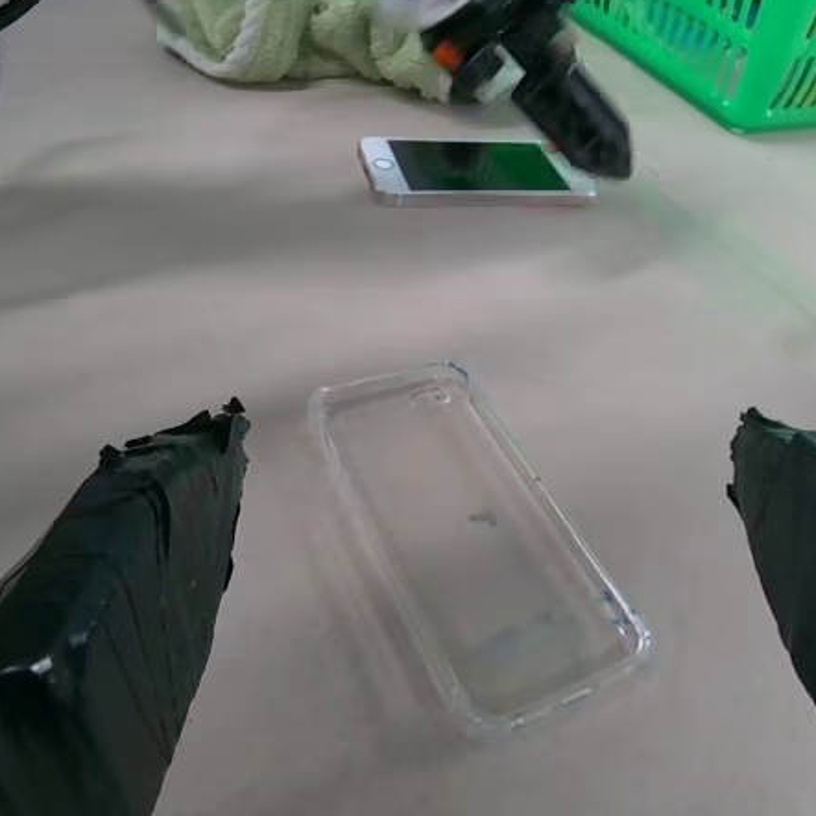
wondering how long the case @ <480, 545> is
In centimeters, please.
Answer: about 12 centimeters
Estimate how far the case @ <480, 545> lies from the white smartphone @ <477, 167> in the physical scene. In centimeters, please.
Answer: about 21 centimeters
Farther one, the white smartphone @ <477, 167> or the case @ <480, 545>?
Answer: the white smartphone
